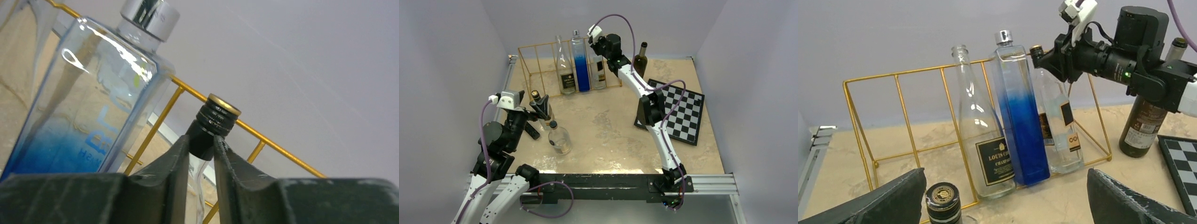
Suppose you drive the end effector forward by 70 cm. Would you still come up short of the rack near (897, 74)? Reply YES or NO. NO
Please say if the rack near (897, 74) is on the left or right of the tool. left
